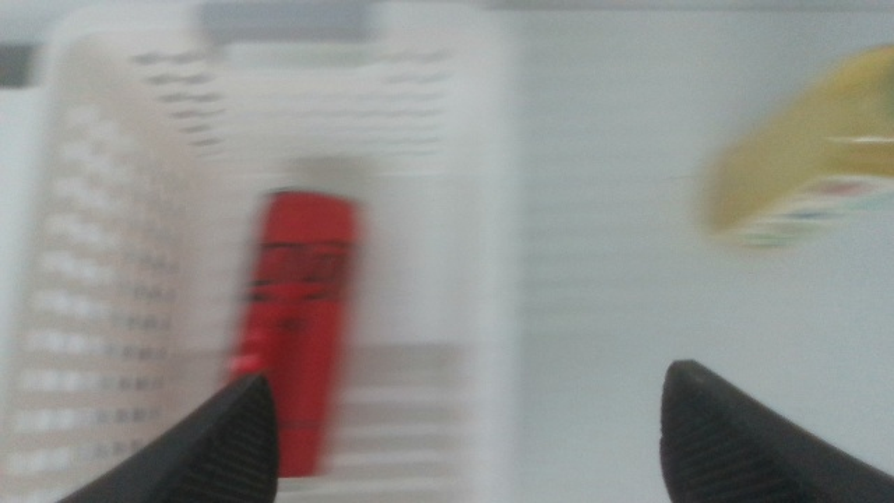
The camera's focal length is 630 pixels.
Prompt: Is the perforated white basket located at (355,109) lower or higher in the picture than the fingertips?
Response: higher

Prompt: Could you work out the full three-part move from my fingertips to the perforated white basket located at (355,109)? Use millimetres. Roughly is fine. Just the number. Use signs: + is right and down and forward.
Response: -48, -27, 209

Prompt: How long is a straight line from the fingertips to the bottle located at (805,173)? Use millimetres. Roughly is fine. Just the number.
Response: 253

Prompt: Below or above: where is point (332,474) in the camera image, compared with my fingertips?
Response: below

